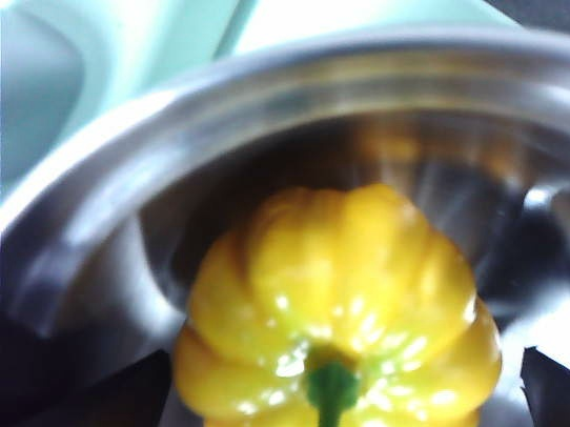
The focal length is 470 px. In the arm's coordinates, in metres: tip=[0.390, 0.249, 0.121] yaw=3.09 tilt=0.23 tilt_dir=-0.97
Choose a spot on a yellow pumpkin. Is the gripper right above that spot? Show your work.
Yellow pumpkin: pixel (337, 305)
Spot straight below the gripper: (348, 364)
Gap right in the picture ≈ 0.001 m
Gap up in the picture ≈ 0.024 m
Picture right, in the arm's axes = (cos(yaw), sin(yaw)) = (cos(3.09), sin(3.09)) = (-0.999, 0.052)
Picture up, in the arm's axes = (-sin(yaw), cos(yaw)) = (-0.052, -0.999)
Move = gap right × picture right + gap up × picture up = 0.001 × (-0.999, 0.052) + 0.024 × (-0.052, -0.999) = (-0.002, -0.024) m
New position = tip + move = (0.390, 0.249) + (-0.002, -0.024) = (0.388, 0.225) m
Length of the move = √((-0.002)² + (-0.024)²) = 0.024 m
Lined up (within 0.02 m)? 0.024 ≥ 0.02, so no
